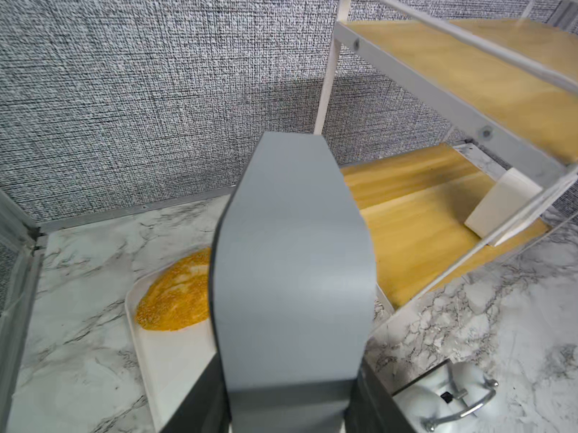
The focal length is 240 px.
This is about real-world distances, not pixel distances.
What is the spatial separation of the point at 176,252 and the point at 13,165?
0.941 feet

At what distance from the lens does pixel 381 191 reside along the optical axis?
0.346 meters

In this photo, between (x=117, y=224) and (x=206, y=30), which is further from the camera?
(x=117, y=224)

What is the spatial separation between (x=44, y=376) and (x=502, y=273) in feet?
2.479

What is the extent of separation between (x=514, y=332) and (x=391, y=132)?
48.7cm

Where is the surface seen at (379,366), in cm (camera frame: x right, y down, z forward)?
(13.2, 20.6, 35.5)

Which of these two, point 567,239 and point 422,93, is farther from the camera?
point 567,239

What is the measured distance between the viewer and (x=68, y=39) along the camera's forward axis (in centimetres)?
32.0

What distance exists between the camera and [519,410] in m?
0.345

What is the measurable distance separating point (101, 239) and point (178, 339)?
9.05 inches

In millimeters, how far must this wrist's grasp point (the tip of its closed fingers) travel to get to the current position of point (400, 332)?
366

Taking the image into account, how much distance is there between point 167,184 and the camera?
50.9 centimetres

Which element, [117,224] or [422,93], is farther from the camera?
[117,224]

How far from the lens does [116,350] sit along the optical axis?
0.318 meters

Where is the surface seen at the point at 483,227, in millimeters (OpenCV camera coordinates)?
(233, 13, 296)

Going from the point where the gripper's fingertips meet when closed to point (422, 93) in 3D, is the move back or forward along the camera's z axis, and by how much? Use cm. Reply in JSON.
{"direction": "forward", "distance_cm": 7.1}

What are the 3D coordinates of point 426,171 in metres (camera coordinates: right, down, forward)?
(0.217, -0.066, 0.388)

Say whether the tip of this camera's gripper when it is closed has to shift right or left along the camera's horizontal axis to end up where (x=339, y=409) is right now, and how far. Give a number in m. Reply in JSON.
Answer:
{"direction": "right", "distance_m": 0.018}

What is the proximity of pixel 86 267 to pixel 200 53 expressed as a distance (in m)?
0.374

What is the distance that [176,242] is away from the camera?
435 millimetres

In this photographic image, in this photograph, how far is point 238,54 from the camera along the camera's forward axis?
41.0cm

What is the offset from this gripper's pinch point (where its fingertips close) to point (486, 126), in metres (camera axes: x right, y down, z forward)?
(0.111, -0.098, 0.042)

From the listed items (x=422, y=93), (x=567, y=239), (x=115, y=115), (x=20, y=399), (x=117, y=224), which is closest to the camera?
(x=422, y=93)

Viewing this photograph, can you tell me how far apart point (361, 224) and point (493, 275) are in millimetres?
569

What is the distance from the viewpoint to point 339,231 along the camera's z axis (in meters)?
0.064

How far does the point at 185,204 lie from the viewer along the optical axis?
493 millimetres

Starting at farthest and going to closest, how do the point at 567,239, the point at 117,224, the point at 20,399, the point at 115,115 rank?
the point at 567,239 → the point at 117,224 → the point at 115,115 → the point at 20,399
